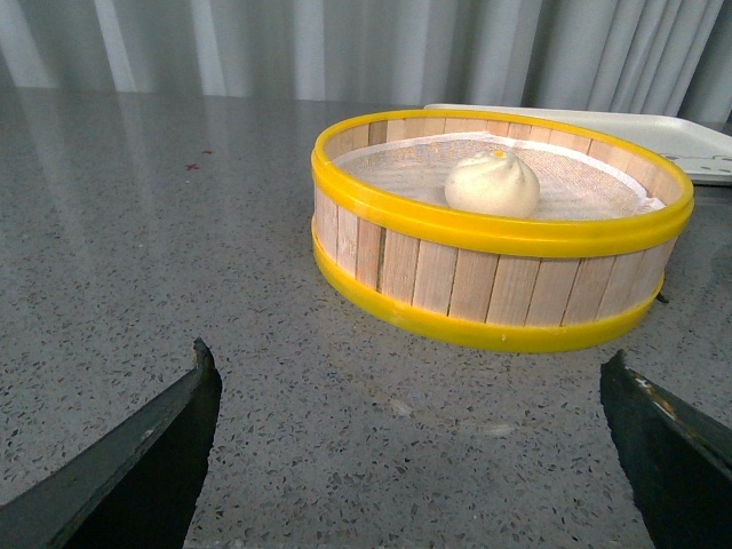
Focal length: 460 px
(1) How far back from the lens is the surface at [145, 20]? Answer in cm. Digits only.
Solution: 67
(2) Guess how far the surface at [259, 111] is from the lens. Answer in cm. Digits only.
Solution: 66
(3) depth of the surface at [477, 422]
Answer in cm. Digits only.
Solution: 18
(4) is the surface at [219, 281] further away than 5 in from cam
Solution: yes
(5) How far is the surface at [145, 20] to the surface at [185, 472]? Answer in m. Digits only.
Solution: 0.78
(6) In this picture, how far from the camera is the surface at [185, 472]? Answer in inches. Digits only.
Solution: 3
